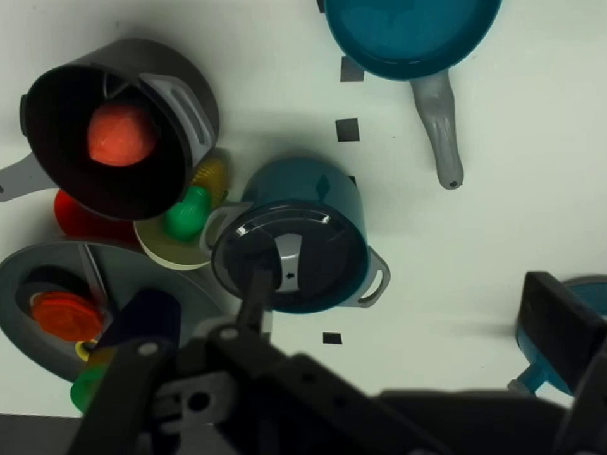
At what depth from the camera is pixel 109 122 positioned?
33.2cm

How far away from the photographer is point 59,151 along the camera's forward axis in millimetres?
338

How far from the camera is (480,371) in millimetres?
538

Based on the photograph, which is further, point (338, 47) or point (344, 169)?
point (344, 169)

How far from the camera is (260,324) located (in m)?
0.13

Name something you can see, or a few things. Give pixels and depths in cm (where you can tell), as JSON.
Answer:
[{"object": "round dark see-through lid", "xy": [327, 253]}, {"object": "pot", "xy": [308, 180], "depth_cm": 35.0}]

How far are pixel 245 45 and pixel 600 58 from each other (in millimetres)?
256

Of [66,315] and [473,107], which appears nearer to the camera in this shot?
[473,107]

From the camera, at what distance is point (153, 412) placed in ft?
0.30

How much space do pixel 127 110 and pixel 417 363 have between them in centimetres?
40.7

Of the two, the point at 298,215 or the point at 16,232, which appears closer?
the point at 298,215

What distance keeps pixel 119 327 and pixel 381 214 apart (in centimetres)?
26.2

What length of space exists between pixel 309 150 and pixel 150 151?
5.04 inches

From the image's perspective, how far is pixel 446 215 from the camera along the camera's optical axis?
1.368 feet

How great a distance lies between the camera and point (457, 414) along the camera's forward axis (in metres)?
0.09

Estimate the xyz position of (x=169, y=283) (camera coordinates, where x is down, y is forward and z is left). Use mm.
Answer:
(57, 469, 135)

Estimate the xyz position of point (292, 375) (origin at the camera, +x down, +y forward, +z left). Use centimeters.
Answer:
(3.0, 9.3, 0.2)

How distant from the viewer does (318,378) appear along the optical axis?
9.2 cm
